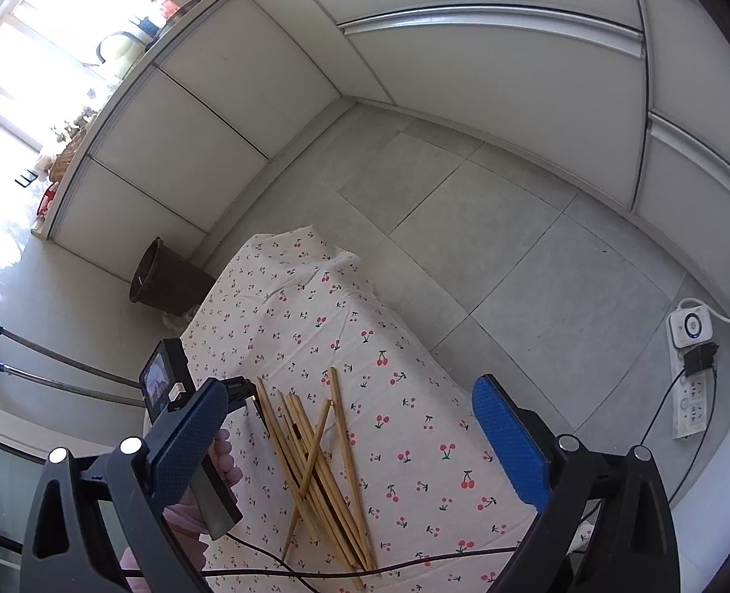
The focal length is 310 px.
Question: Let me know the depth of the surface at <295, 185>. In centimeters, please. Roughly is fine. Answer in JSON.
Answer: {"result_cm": 108}

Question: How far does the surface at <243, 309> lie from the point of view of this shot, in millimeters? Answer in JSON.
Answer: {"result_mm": 475}

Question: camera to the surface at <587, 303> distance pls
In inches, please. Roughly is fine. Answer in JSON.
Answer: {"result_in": 17}

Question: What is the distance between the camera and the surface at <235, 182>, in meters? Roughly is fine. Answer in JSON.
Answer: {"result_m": 1.07}

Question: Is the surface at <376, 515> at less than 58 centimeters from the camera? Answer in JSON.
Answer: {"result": true}

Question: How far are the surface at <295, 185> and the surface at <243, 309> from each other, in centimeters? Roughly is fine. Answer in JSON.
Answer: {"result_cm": 75}

